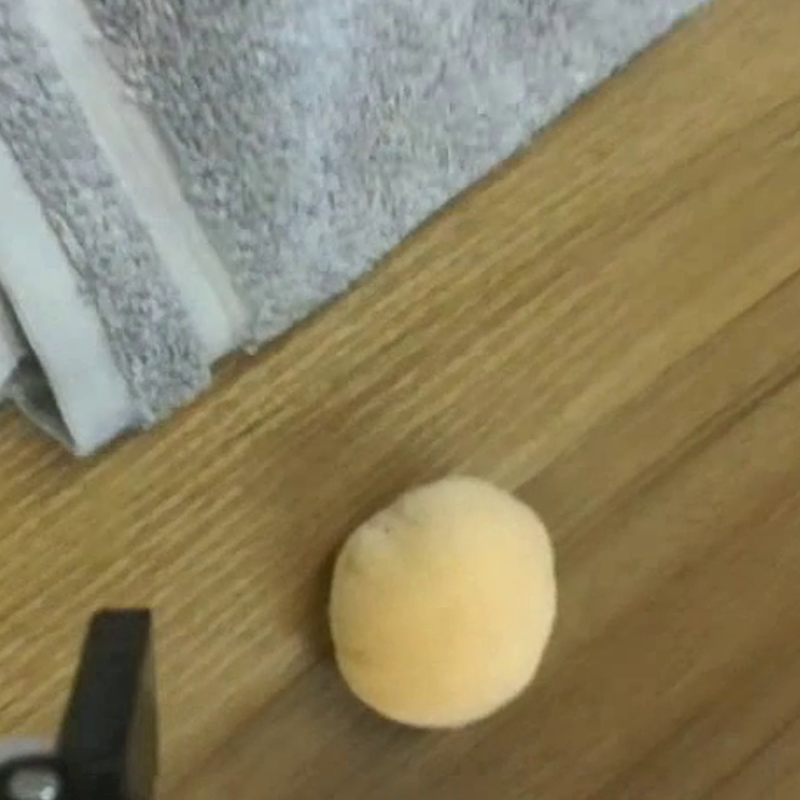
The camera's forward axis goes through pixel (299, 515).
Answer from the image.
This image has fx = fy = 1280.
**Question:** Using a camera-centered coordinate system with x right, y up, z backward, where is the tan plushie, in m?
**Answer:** (0.030, -0.013, -0.259)

